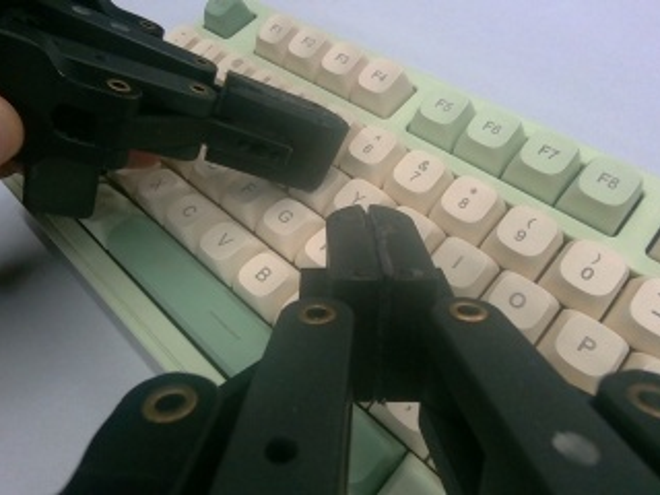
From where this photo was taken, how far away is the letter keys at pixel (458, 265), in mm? Close to 127 mm.
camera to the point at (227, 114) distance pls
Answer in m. It's roughly 0.126 m from the lens.
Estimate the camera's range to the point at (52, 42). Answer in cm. I'd say 10.1 cm.
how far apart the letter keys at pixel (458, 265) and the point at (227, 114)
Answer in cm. Somewhere around 7.8 cm.
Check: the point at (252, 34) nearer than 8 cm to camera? No.
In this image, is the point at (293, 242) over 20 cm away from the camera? No.
